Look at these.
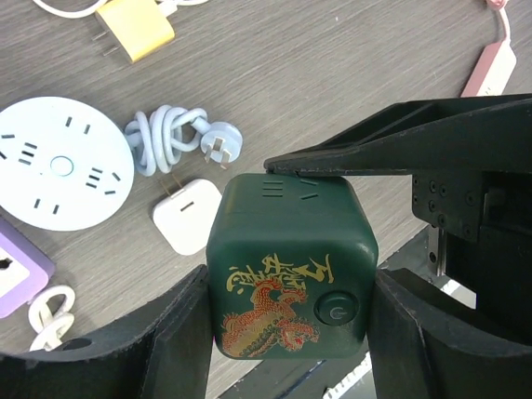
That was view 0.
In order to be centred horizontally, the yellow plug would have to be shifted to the right.
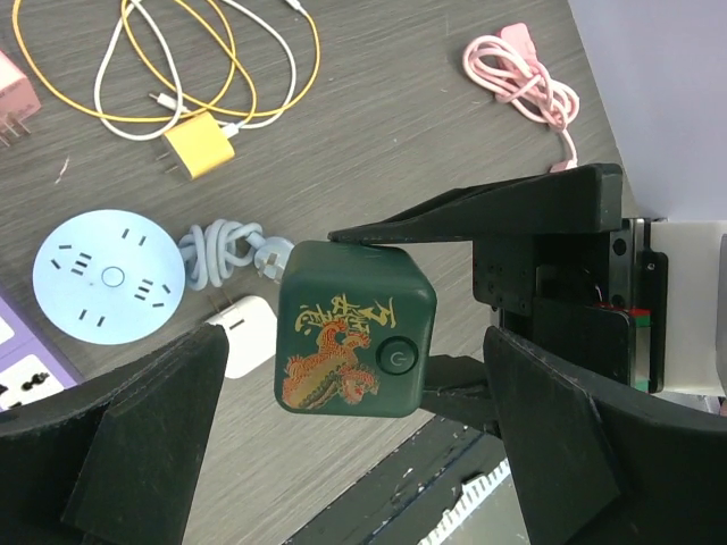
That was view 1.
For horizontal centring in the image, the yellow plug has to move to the right.
